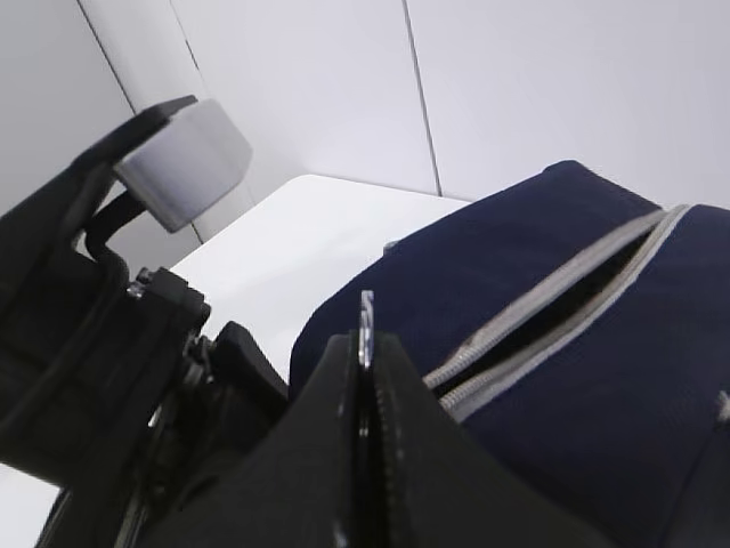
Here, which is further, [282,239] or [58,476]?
[282,239]

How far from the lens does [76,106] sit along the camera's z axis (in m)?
1.005

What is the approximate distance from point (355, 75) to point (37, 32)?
1.992 ft

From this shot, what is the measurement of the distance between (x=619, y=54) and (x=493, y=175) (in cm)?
19.4

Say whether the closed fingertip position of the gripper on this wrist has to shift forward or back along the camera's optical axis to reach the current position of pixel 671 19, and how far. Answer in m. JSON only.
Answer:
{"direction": "forward", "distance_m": 0.325}

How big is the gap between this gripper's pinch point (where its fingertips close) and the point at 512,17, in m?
0.494

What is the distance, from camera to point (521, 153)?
0.604 metres

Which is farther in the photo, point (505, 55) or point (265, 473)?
point (505, 55)

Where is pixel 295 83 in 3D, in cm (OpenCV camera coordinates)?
(-9.8, -23.2, 77.0)

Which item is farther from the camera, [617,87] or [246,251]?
[246,251]

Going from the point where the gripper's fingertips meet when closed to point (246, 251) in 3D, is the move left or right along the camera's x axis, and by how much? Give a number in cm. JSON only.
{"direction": "left", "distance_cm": 15.5}

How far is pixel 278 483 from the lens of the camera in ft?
0.223

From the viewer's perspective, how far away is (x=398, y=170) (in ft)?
2.441

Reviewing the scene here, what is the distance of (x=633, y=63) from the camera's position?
482 millimetres

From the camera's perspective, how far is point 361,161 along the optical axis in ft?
2.560

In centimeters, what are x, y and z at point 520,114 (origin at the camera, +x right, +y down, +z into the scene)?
(15.7, -14.2, 57.8)

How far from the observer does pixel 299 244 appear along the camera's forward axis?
2.316 feet

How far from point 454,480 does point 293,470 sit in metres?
0.020

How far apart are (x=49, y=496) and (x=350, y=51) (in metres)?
0.550

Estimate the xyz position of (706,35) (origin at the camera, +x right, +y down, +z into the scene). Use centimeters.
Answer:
(26.2, -16.8, 43.6)

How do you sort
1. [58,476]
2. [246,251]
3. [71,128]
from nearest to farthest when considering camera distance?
[58,476] → [246,251] → [71,128]

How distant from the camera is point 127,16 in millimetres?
933

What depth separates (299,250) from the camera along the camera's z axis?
0.696 metres

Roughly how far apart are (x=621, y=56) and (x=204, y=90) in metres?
0.655

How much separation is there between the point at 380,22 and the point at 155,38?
0.470 metres

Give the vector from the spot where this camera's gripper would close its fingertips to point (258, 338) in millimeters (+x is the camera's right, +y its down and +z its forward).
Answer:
(-112, 63, 457)

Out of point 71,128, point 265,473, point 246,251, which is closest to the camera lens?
point 265,473
